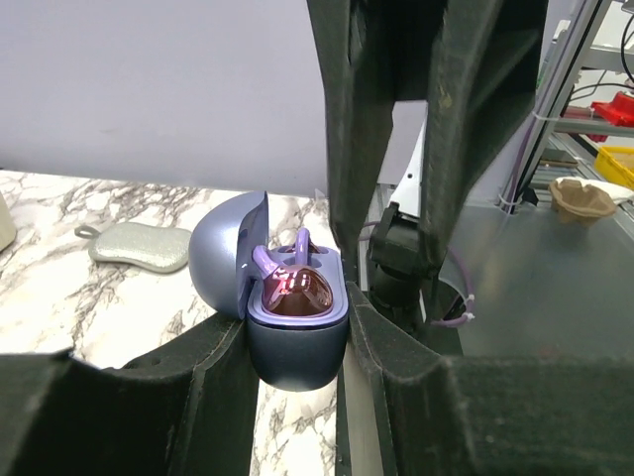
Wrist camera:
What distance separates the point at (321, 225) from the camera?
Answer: 67.2 centimeters
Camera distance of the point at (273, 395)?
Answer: 42.5 centimeters
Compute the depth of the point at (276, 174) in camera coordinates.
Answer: 76.9 centimeters
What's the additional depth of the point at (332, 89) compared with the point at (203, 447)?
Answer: 3.9 centimeters
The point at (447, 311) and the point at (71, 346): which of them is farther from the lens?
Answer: the point at (447, 311)
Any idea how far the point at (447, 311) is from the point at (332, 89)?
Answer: 48.5 centimeters
